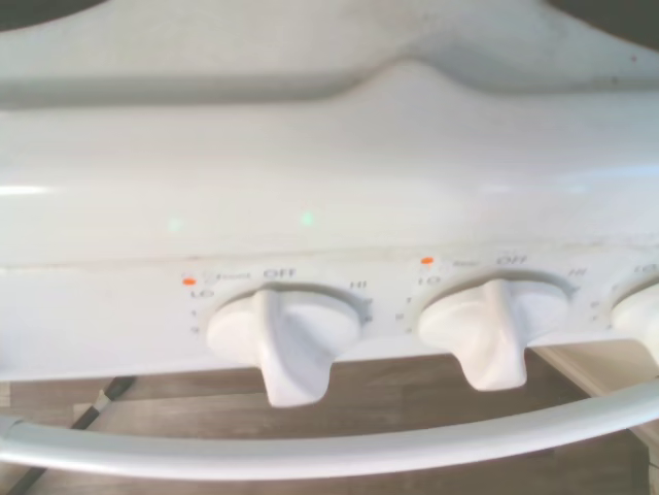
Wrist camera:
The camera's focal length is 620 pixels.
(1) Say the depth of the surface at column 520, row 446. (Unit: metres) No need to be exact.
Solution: approximately 0.29 metres
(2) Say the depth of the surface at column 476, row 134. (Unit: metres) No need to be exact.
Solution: approximately 0.15 metres
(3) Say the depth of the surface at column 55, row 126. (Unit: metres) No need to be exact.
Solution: approximately 0.14 metres
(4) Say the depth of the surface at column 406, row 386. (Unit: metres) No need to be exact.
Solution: approximately 1.07 metres
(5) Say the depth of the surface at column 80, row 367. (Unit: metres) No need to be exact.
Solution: approximately 0.23 metres
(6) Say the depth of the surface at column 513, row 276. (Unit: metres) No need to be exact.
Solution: approximately 0.19 metres
